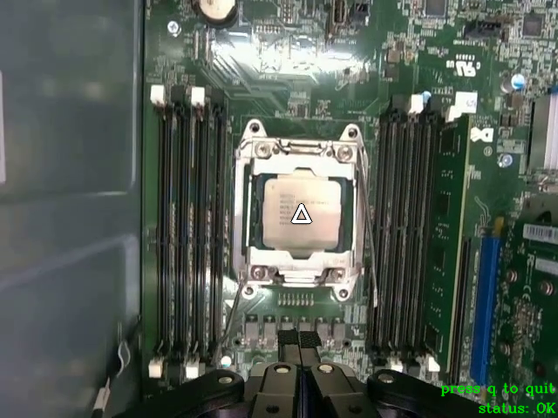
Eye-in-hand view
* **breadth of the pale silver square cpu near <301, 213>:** 45 mm
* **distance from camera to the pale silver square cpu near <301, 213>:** 196 mm
